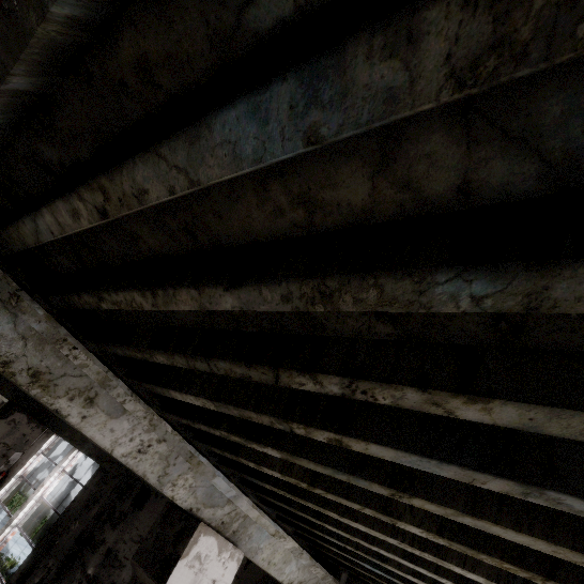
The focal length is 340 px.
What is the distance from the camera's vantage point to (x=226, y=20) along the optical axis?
82cm

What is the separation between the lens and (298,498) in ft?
10.8

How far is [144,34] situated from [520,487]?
6.60ft

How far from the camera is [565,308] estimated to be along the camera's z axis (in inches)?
30.4

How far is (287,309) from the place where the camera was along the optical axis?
125 cm

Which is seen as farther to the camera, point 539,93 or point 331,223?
point 331,223

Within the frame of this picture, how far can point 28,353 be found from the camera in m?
2.22

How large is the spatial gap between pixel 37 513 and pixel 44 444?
673 inches

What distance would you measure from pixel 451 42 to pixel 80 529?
34.9 ft

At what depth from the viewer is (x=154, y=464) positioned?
9.63 ft

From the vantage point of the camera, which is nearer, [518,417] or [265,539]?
[518,417]

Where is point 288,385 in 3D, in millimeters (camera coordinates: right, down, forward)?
(-20, 457, 1689)

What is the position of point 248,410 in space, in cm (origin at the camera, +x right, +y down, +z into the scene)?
(-28, 76, 221)

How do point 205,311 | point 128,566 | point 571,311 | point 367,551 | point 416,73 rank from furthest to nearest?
point 128,566
point 367,551
point 205,311
point 571,311
point 416,73

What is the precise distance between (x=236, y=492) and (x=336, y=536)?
129cm

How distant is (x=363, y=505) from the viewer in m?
2.49

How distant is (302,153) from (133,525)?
939 centimetres

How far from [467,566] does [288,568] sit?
275 centimetres

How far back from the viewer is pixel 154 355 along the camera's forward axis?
2337 mm

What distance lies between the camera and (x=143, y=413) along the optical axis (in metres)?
2.74

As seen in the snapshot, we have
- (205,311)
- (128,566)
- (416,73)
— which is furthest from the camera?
(128,566)

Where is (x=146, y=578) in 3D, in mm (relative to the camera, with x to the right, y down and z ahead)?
(-1299, 2536, 3047)
